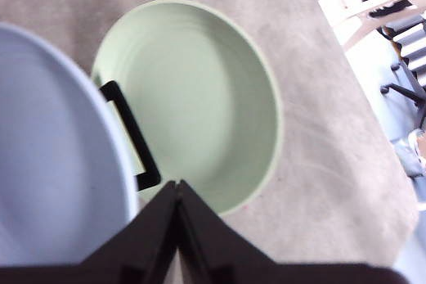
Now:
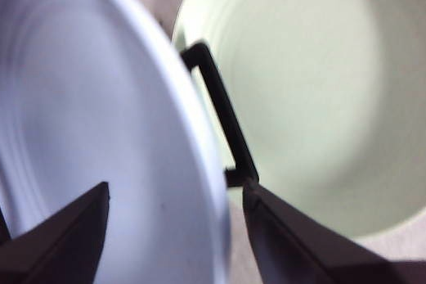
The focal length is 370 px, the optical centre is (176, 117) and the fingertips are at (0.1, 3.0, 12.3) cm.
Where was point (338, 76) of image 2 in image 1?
[207, 103]
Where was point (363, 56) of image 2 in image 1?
[220, 89]
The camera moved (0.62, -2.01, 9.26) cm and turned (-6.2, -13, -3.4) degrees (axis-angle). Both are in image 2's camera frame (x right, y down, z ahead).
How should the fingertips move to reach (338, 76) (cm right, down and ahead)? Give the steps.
Match in image 1: (207, 103)
Lens distortion: small
Without the rotation = (207, 103) rotated by (6.2, 13, 3.4) degrees = (298, 65)
Shift in x = 298 - 338 = -40 px
Pixels from centre = 298 - 176 = 122 px
Depth = (focal length * move right - pixels from centre * move ahead) / shift = (370 * 0.62 - 122 * 9.26) / (-40) = (229.4 - 1129.72) / (-40) = -900.32 / (-40) = 22.5 cm
Right of the camera = (x - centre x) * depth / focal length = (338 - 176) * 22.5 / 370 = 9.9 cm
Down from the camera = (y - centre y) * depth / focal length = (76 - 117) * 22.5 / 370 = -2.5 cm
From the fingertips = (right, down, depth) - fingertips = (9.9, -2.5, 22.5) - (0.1, 3.0, 12.3) = (9.8, -5.5, 10.2) cm
Is that point where the fingertips would close? no
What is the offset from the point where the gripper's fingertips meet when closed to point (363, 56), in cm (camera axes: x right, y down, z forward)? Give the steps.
Match in image 1: (220, 89)
Lens distortion: small
Without the rotation = (220, 89) rotated by (6.2, 13, 3.4) degrees = (313, 51)
Shift in x = 313 - 363 = -50 px
Pixels from centre = 313 - 176 = 137 px
Depth = (focal length * move right - pixels from centre * move ahead) / shift = (370 * 0.62 - 137 * 9.26) / (-50) = (229.4 - 1268.62) / (-50) = -1039.22 / (-50) = 20.8 cm
Right of the camera = (x - centre x) * depth / focal length = (363 - 176) * 20.8 / 370 = 10.5 cm
Down from the camera = (y - centre y) * depth / focal length = (56 - 117) * 20.8 / 370 = -3.4 cm
From the fingertips = (right, down, depth) - fingertips = (10.5, -3.4, 20.8) - (0.1, 3.0, 12.3) = (10.4, -6.4, 8.5) cm
Is that point where the fingertips would close? no
